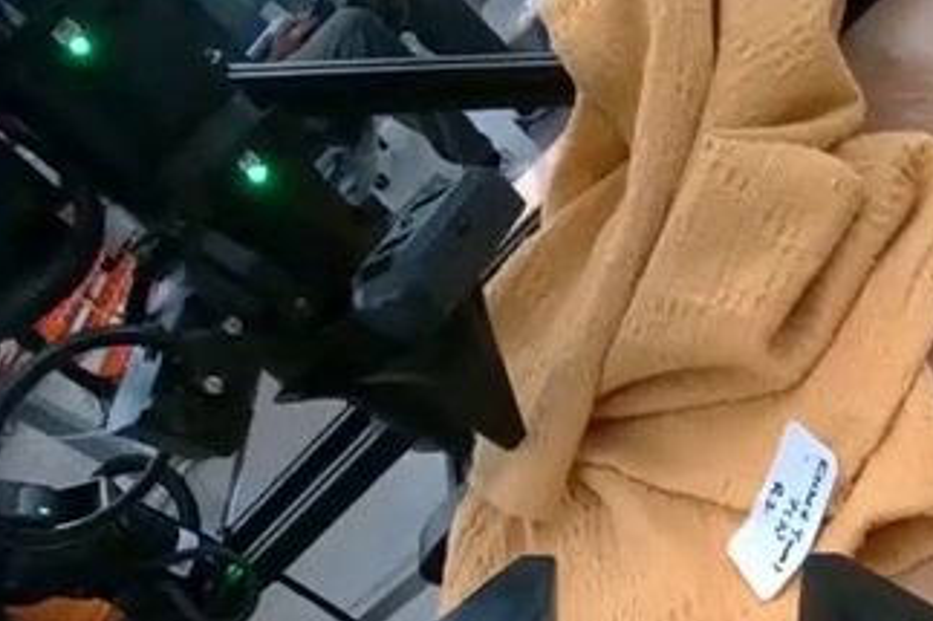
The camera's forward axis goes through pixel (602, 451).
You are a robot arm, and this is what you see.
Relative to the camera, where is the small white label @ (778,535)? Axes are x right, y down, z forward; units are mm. [54, 28, 277]
